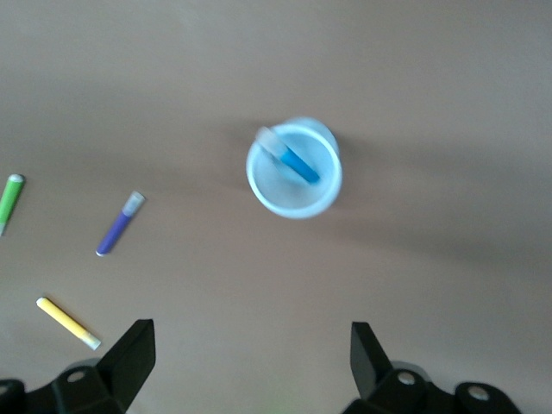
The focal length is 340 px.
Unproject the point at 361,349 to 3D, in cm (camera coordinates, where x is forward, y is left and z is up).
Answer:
(12.6, -3.2, -5.4)

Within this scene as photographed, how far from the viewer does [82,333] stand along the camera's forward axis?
595 millimetres

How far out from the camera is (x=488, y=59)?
1.115 feet

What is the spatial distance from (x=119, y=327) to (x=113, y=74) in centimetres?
41.8

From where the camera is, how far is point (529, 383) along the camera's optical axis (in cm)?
47.3

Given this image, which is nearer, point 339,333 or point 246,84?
point 246,84

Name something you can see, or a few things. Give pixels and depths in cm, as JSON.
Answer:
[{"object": "bench", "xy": [430, 78], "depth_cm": 35.5}]

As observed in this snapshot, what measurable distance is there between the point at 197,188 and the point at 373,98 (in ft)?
0.821

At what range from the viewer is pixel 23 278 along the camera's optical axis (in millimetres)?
580

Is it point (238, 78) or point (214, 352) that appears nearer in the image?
point (238, 78)

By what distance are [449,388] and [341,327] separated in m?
0.190

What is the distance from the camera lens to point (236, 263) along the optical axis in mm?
488

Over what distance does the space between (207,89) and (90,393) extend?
1.199ft

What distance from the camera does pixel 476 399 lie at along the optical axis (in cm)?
9.3

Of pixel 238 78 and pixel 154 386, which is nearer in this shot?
pixel 238 78

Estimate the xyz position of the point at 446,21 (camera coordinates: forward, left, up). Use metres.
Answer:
(0.334, -0.170, 0.189)

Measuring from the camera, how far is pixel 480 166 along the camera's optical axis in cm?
37.9

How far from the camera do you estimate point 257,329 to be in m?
0.525
